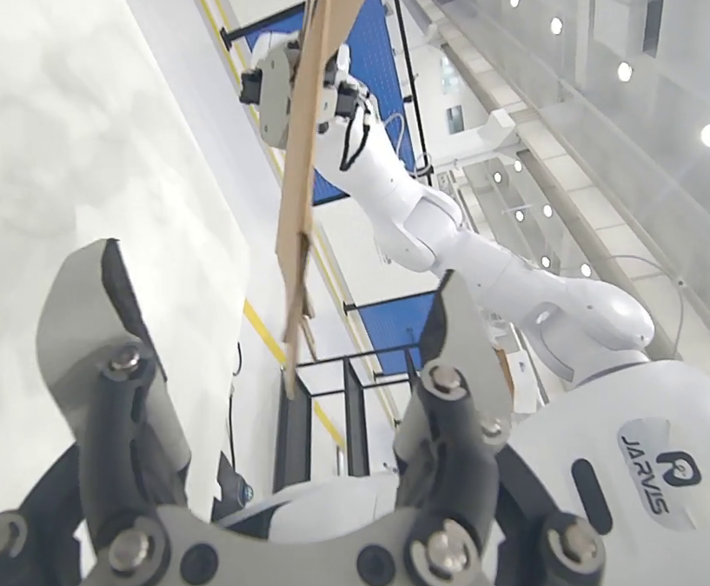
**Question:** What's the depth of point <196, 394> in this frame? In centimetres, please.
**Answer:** 49.5

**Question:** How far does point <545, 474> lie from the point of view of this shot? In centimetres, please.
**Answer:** 47.6

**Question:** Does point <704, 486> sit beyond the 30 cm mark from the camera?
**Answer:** yes

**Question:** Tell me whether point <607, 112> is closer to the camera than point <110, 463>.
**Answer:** no

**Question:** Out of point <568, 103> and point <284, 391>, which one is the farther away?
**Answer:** point <568, 103>

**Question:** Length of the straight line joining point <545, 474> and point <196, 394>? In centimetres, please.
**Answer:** 40.1

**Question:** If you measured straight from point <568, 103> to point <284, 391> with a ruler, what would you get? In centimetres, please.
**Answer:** 476.3

